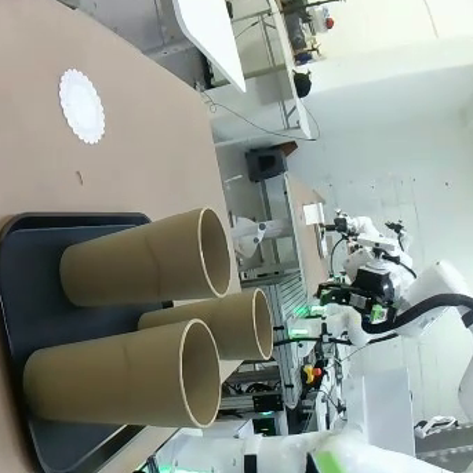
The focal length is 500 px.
> Sliding the camera sideways to centre the cup, which way should it move, left or right?
1: left
2: right
1
> Would you need to add to the cup's x-coordinate to reach the centre's x?
1: no
2: yes
2
